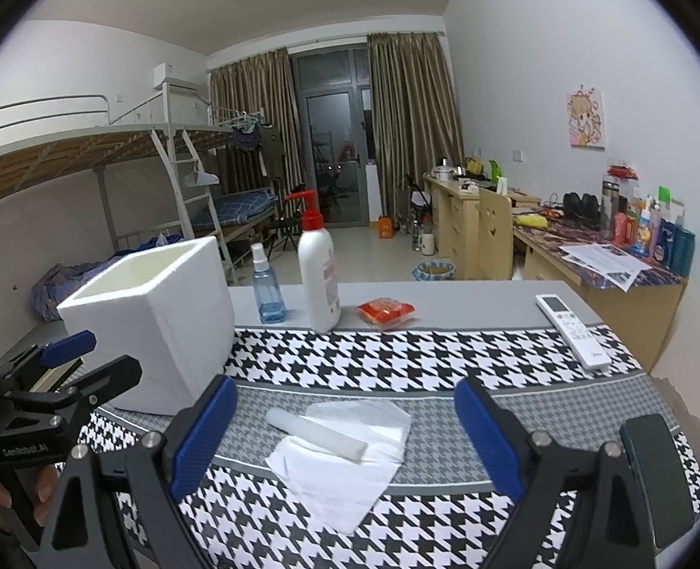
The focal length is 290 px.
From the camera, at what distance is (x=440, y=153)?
10.891 ft

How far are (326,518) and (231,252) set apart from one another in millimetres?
3278

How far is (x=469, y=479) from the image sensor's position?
188mm

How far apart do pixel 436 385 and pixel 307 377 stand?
0.498 feet

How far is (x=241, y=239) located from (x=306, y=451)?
10.752 feet

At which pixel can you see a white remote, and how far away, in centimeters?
[572, 331], 31.5 centimeters

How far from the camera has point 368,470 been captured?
210 millimetres

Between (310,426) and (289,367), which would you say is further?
(289,367)

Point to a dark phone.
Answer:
[658,478]

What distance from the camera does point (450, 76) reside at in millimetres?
2871

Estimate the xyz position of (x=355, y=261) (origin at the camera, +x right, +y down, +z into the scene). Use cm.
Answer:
(5.0, -21.6, 279.2)

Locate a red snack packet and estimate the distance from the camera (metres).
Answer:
[385, 312], 0.411 metres

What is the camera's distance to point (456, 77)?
9.171ft

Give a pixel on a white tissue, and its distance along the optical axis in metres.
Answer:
(340, 484), 0.198 metres

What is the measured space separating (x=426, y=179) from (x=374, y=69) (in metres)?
1.648

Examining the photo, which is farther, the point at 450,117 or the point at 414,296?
the point at 450,117

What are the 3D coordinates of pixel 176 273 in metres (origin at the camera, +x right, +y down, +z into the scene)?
(-0.175, -0.013, 0.256)

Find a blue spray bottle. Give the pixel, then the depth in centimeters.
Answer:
[267, 286], 43.5 centimeters

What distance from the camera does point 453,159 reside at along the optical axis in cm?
328.9

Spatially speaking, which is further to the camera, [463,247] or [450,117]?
[450,117]

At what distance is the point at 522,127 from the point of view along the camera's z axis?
62.25 inches

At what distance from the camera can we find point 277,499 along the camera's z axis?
18.8cm

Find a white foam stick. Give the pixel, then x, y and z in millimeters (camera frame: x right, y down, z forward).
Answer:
(316, 434), at (-30, 138, 243)
